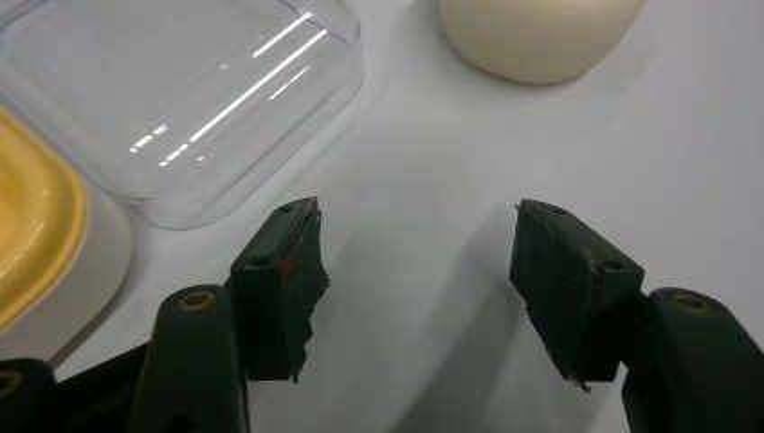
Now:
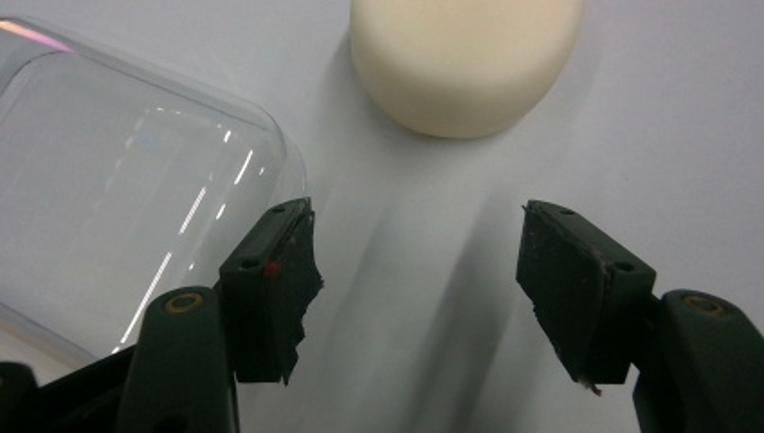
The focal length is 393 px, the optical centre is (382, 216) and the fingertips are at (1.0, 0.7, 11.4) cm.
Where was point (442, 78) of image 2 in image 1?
out of view
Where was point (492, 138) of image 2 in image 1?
[556, 87]
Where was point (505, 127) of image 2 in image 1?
[570, 78]
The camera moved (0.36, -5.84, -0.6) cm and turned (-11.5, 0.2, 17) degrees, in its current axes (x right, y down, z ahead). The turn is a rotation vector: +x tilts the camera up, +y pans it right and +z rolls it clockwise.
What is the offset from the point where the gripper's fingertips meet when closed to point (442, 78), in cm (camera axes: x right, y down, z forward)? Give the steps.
Same point in image 1: out of view, so can't triangulate
Depth ~ 9.8 cm
Right of the camera = (x - centre x) * depth / focal length = (442 - 382) * 9.8 / 393 = 1.5 cm
Down from the camera = (y - centre y) * depth / focal length = (78 - 216) * 9.8 / 393 = -3.4 cm
From the fingertips = (right, down, depth) - fingertips = (1.5, -3.4, 9.8) - (1.0, 0.7, 11.4) = (0.5, -4.1, -1.6) cm
Between the fingers? no
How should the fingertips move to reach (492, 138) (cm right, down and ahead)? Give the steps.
Same point in image 1: (556, 87)
Lens distortion: small
Without the rotation = (556, 87) rotated by (11.5, -0.2, -17) degrees = (510, -59)
Shift in y = -59 - 138 = -197 px
Pixels from centre = -59 - 216 = -275 px
Depth = (focal length * move down - pixels from centre * move ahead) / shift = (393 * (-5.84) - (-275) * (-0.6)) / (-197) = (-2295.12 - 165) / (-197) = -2460.12 / (-197) = 12.5 cm
Right of the camera = (x - centre x) * depth / focal length = (492 - 382) * 12.5 / 393 = 3.5 cm
Down from the camera = (y - centre y) * depth / focal length = (138 - 216) * 12.5 / 393 = -2.5 cm
From the fingertips = (right, down, depth) - fingertips = (3.5, -2.5, 12.5) - (1.0, 0.7, 11.4) = (2.5, -3.2, 1.1) cm
Between the fingers? no
